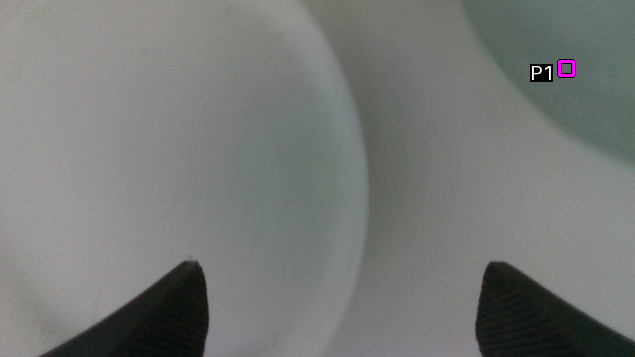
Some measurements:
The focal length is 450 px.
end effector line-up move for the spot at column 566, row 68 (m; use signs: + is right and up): (+0.082, +0.051)
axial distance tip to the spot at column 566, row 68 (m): 0.066
